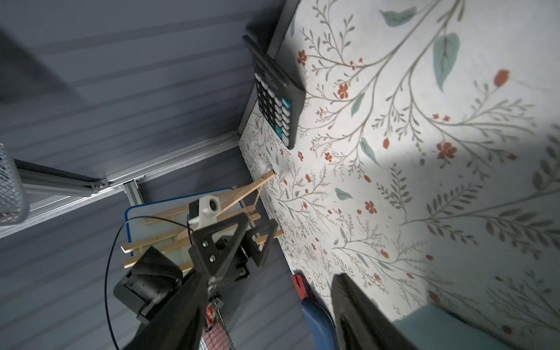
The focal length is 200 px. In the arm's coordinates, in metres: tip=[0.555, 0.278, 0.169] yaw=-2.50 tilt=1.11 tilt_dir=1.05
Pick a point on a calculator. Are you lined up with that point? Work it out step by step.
Calculator: at (281, 97)
Where the gripper would land, going straight down: (456, 167)
Gap right in the picture ≈ -0.199 m
Gap up in the picture ≈ -0.035 m (measured in the arm's xy plane; from this camera angle, the point appears above the landing spot)
Picture right, in the arm's axes = (cos(yaw), sin(yaw)) = (cos(-2.50), sin(-2.50)) = (-0.801, -0.598)
Picture up, in the arm's axes = (-sin(yaw), cos(yaw)) = (0.598, -0.801)
Move = gap right · picture right + gap up · picture up = -0.199 · (-0.801, -0.598) + (-0.035) · (0.598, -0.801) = (0.138, 0.147) m
New position = tip + move = (0.555, 0.278) + (0.138, 0.147) = (0.693, 0.425) m
Length of the move = √(0.138² + 0.147²) = 0.202 m
Lined up (within 0.02 m)? 0.202 ≥ 0.02, so no
